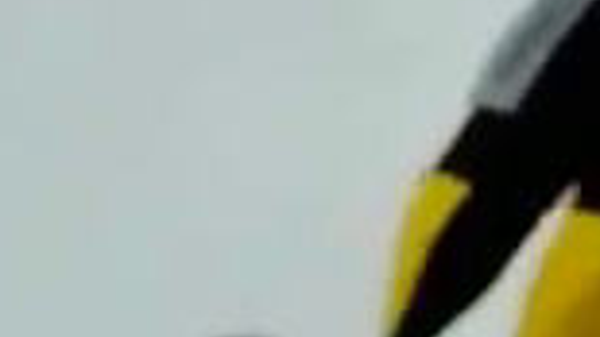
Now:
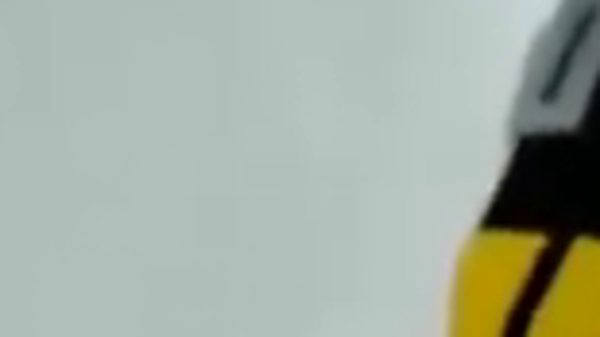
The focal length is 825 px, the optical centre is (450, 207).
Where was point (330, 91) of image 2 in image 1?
hidden
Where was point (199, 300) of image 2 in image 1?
[386, 258]
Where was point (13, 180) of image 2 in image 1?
[226, 145]
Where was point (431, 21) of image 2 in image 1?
hidden
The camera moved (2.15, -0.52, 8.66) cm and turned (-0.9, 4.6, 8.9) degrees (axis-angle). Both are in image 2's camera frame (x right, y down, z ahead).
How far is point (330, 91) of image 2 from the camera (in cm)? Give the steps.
In image 1: hidden, so can't triangulate
Depth ≈ 28.2 cm
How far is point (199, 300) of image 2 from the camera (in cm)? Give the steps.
In image 1: (386, 258)
Lens distortion: too large to triangulate
Depth ≈ 20.7 cm
